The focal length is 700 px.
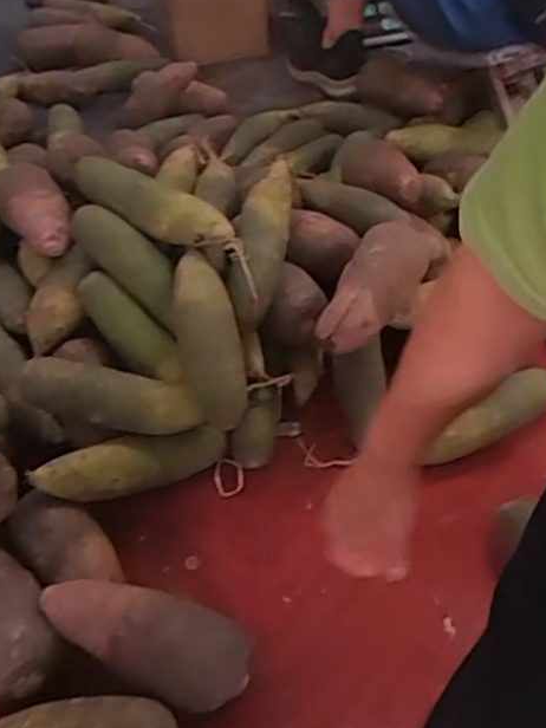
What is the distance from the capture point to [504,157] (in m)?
0.305

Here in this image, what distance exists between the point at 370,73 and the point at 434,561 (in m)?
0.858

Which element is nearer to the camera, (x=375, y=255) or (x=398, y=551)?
(x=398, y=551)

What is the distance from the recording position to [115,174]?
76.2 centimetres

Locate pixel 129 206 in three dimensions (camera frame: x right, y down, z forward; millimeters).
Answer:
(-155, -170, 752)

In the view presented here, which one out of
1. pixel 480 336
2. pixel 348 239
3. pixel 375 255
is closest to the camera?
pixel 480 336

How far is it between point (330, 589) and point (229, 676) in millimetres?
142

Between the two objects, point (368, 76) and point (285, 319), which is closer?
point (285, 319)

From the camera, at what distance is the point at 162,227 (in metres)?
0.744

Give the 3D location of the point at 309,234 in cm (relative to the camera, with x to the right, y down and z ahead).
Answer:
(4.2, -14.9, 80.0)

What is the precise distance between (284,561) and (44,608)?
0.228 m

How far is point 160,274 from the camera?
0.750 metres

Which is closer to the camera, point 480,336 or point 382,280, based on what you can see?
point 480,336

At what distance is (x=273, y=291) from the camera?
743mm

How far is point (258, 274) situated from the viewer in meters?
0.730

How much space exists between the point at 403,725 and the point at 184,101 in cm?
101.4

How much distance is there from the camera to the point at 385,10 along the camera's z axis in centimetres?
144.1

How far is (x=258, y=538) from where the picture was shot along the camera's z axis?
0.713m

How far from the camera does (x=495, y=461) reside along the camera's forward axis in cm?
74.5

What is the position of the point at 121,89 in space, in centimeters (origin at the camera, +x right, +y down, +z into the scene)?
(-28.8, -52.2, 132.3)

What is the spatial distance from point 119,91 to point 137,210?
2.264ft

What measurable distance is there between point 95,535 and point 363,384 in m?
0.313

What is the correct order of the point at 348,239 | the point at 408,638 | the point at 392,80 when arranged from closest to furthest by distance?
the point at 408,638 < the point at 348,239 < the point at 392,80
